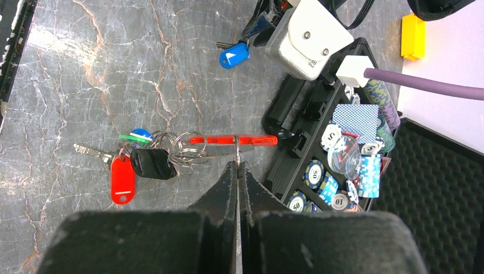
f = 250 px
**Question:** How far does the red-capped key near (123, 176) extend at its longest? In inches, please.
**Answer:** 1.9 in

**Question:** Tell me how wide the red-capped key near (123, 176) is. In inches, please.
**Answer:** 0.8 in

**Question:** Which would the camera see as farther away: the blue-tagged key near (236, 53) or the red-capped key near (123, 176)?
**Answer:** The blue-tagged key

